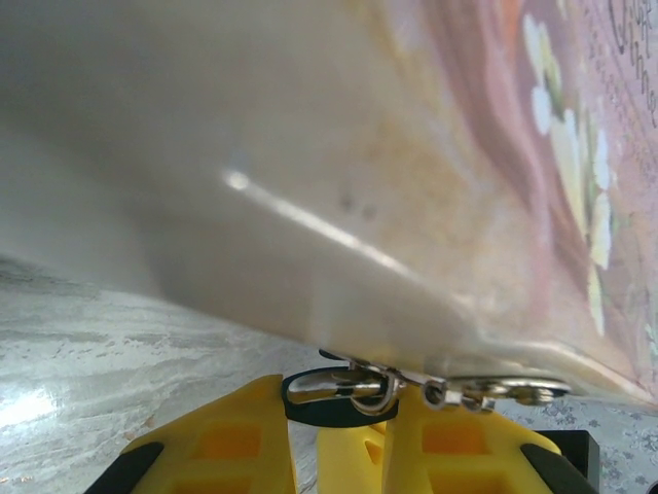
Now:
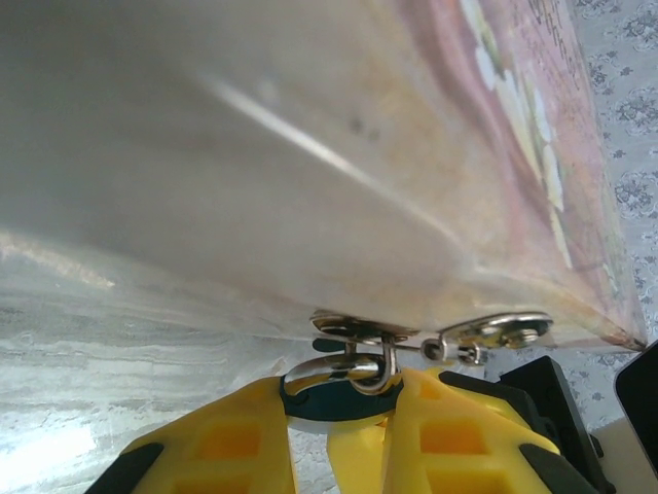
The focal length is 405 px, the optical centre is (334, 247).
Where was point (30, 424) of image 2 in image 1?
[43, 354]
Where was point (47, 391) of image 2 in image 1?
[59, 321]
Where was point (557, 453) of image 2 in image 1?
on the gripper
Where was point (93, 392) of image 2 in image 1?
[107, 325]
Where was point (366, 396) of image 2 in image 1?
moved
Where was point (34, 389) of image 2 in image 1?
[45, 318]
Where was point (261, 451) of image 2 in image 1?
on the gripper
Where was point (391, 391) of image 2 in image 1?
on the gripper
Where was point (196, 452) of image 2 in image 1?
on the gripper
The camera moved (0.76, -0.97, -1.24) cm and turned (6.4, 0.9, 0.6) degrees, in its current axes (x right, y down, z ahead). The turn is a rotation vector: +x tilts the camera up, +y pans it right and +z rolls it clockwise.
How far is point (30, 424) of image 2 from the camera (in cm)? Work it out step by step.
Same point in image 1: (43, 354)
Lens distortion: small
With the camera's turn undone = (43, 354) rotated by (-6.4, -0.9, -0.6) degrees = (23, 409)
Parallax in y = 409 - 424 = -15 px
Pixels from centre = 409 - 247 = 162 px
Depth = (focal length * move down - pixels from centre * move ahead) / parallax = (405 * (-0.97) - 162 * (-1.24)) / (-15) = (-392.85 - (-200.88)) / (-15) = -191.97 / (-15) = 12.8 cm
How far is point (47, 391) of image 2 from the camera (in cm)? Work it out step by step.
Same point in image 1: (59, 321)
Lens distortion: small
With the camera's turn undone = (59, 321) rotated by (-6.4, -0.9, -0.6) degrees = (43, 373)
Parallax in y = 373 - 391 = -18 px
Pixels from centre = 373 - 247 = 126 px
Depth = (focal length * move down - pixels from centre * move ahead) / parallax = (405 * (-0.97) - 126 * (-1.24)) / (-18) = (-392.85 - (-156.24)) / (-18) = -236.61 / (-18) = 13.1 cm
